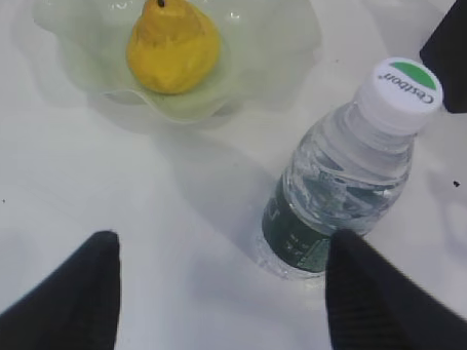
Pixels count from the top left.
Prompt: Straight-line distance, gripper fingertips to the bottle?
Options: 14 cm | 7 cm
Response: 14 cm

